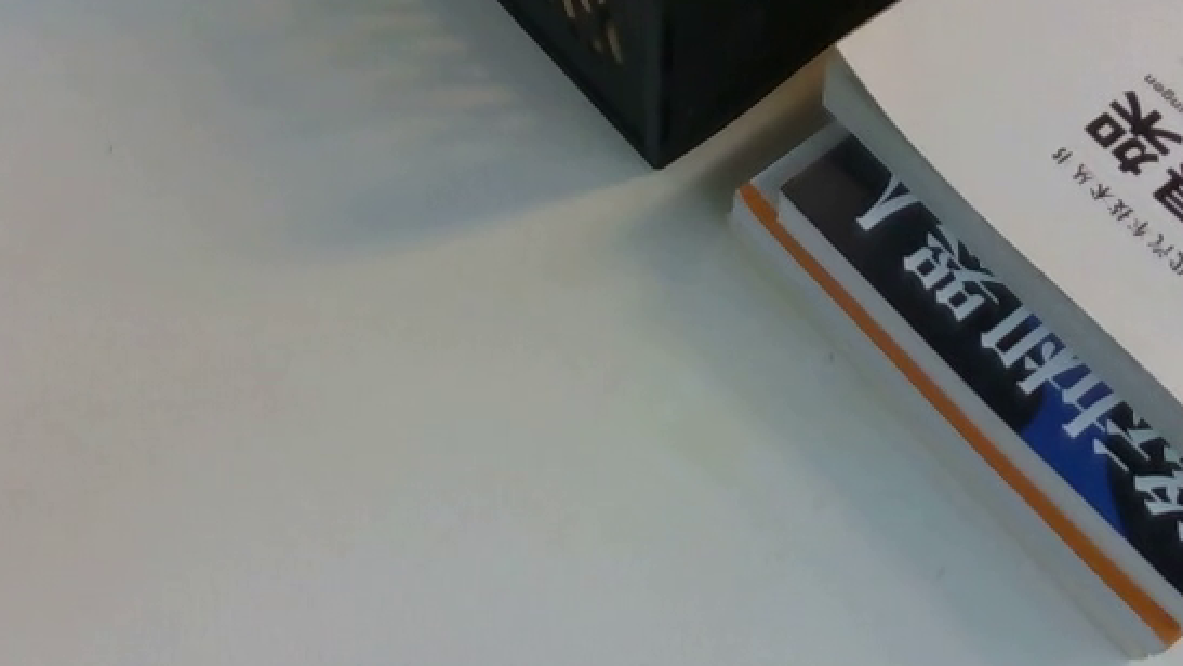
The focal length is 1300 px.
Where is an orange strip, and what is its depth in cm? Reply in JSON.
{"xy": [753, 200], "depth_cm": 41.8}
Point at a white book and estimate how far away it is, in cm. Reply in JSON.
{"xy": [1110, 124], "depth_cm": 38.1}
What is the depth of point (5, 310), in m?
0.457
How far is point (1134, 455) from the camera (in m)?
0.377
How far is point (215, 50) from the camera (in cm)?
48.7
